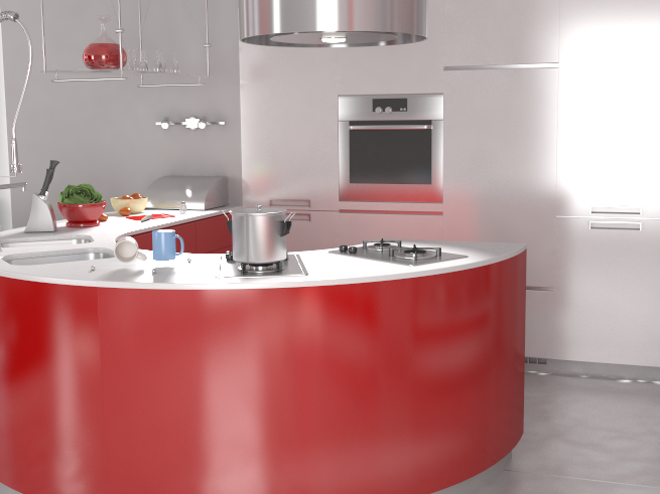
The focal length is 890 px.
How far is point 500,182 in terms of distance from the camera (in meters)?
4.76

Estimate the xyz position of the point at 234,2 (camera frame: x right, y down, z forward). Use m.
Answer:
(-0.55, -1.41, 5.11)

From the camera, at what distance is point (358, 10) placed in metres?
2.74

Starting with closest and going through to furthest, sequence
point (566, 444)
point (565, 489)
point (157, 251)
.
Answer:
1. point (157, 251)
2. point (565, 489)
3. point (566, 444)

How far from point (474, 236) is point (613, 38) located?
1.24 m

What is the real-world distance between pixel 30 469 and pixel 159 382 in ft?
2.12

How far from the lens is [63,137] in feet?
18.4

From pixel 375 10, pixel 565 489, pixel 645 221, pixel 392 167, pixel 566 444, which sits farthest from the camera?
pixel 392 167

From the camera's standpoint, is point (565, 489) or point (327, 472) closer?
point (327, 472)

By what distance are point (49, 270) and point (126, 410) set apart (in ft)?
1.87

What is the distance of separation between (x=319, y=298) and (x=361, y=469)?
60cm

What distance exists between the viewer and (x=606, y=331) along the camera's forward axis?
15.4 feet

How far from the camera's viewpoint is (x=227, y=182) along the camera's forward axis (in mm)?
5287

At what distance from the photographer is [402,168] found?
194 inches

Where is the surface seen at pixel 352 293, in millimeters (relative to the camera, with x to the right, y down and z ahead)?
(71, 148, 2852)

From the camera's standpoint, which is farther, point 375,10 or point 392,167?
point 392,167

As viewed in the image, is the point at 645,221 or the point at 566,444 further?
the point at 645,221

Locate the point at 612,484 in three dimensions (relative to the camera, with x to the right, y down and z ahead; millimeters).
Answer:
(1066, 898, 3391)

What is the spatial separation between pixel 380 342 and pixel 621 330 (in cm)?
222

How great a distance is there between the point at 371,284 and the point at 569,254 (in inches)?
84.4

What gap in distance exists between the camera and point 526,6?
4.59m

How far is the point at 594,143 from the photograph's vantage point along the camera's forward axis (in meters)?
4.58

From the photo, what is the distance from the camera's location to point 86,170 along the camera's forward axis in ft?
18.3
